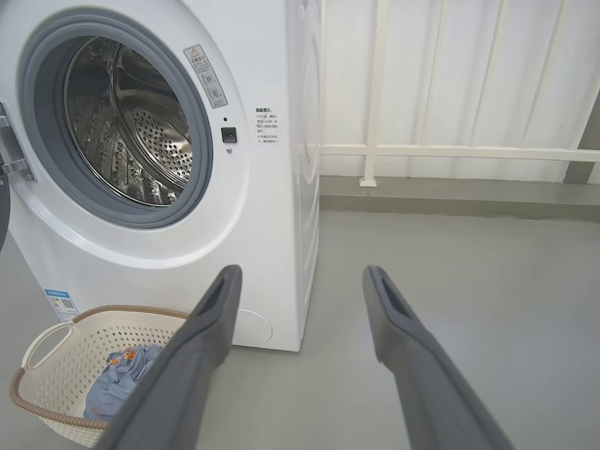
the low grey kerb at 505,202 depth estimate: 1.158 m
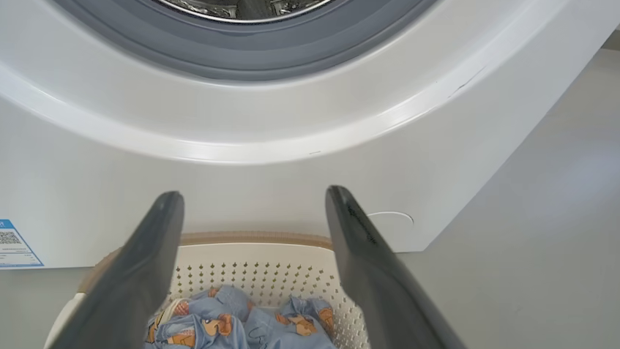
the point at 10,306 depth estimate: 0.380 m
